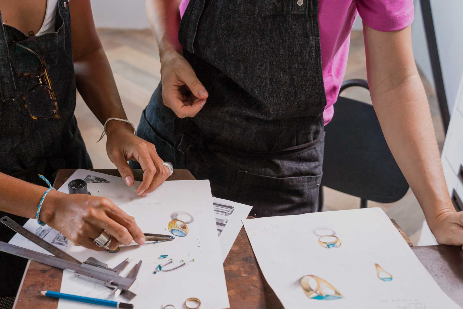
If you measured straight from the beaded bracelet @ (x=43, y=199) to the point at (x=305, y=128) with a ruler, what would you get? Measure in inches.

21 inches

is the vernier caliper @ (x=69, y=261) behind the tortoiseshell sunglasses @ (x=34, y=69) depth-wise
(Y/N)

N

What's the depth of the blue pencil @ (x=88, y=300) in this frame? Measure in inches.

36 inches

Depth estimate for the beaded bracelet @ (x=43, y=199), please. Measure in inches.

40 inches

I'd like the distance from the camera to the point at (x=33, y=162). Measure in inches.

49 inches

